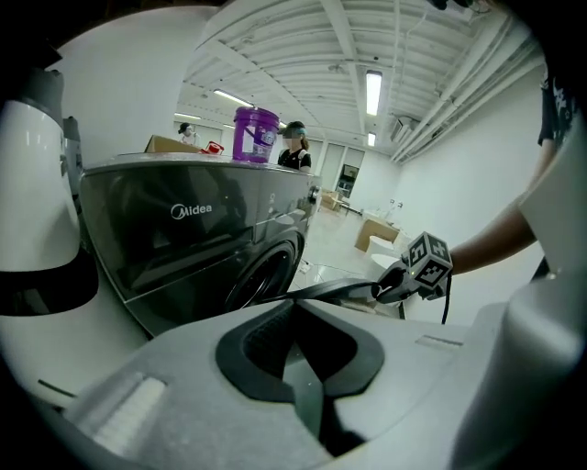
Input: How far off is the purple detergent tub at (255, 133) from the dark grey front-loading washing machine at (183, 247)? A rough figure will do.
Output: roughly 16 inches
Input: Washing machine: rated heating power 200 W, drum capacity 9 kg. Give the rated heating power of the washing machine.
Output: 200 W
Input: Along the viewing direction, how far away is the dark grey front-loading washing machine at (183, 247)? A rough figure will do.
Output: Approximately 5 inches.
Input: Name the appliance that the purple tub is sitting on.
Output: A washing machine
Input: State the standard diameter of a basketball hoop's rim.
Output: 18 inches (about 46 cm)
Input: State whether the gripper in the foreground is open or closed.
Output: I can't tell for sure from this view whether the gripper is open or closed.
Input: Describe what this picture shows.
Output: A fisheye view of a white room with a dark Midea washing machine on the left, a purple tub on top of it, people in the background, and an arm on the right near a device with a black-and-white marker cube.
